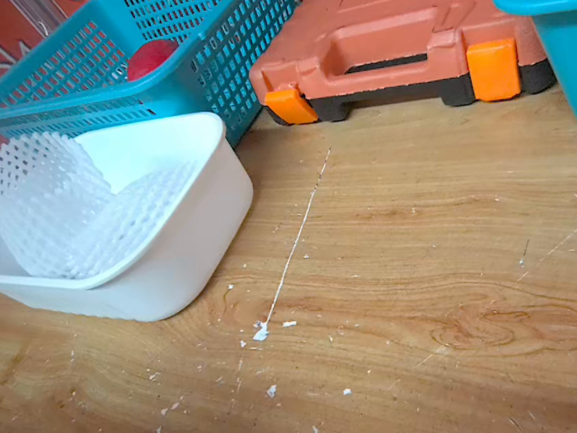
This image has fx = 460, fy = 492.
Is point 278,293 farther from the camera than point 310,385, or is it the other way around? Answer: Farther: point 278,293
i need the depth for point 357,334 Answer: Around 271 mm.
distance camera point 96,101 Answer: 468 mm, roughly.
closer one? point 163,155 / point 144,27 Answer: Should be point 163,155.
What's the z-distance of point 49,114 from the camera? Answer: I'd say 522 mm.
